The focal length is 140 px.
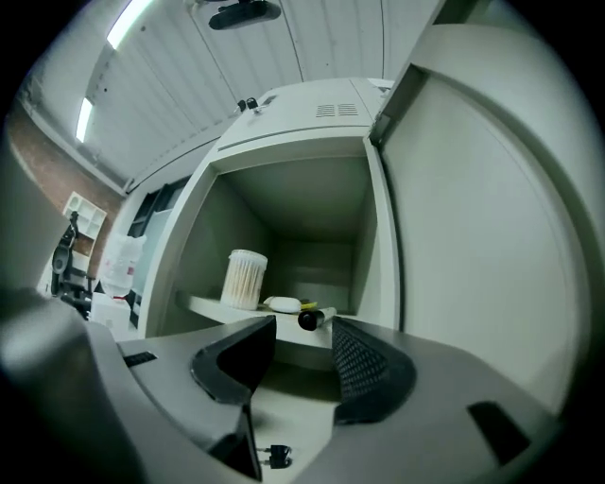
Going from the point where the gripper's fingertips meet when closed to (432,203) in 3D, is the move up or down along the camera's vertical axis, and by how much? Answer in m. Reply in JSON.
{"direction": "up", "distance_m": 0.077}

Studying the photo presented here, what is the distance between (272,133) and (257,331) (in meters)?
0.248

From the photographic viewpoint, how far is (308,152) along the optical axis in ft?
0.569

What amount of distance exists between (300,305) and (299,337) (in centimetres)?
7.7

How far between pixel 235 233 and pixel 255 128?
0.233 m

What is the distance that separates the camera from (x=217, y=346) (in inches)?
1.88

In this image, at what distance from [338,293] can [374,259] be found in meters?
0.305

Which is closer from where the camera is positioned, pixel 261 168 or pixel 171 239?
pixel 171 239

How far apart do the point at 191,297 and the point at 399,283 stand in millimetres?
251

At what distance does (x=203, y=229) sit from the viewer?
0.236 m

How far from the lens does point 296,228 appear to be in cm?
45.6

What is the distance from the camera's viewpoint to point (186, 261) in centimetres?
20.2

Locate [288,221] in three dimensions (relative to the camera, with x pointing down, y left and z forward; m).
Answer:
(-0.070, 0.043, 0.421)

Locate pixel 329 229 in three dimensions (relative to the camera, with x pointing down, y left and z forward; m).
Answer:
(-0.049, -0.080, 0.431)

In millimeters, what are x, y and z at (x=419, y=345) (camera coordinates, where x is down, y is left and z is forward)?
(45, -52, 45)

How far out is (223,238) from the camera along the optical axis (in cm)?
28.9

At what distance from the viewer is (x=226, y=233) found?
0.296 meters

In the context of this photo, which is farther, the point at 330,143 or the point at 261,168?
the point at 261,168

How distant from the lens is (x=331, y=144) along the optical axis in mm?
159

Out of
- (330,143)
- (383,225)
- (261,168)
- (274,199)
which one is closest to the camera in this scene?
(383,225)

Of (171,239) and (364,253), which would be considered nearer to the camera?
(171,239)

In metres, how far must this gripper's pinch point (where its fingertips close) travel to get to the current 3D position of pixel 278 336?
0.055

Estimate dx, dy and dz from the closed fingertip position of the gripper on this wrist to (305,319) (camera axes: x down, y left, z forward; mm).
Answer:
(8, -9, 4)

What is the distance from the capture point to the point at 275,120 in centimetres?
20.2

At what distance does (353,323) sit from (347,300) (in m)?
0.401

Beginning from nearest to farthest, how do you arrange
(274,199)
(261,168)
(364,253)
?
(261,168) → (364,253) → (274,199)

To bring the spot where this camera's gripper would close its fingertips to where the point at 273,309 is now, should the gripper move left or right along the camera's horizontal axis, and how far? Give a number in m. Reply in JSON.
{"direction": "left", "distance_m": 0.037}
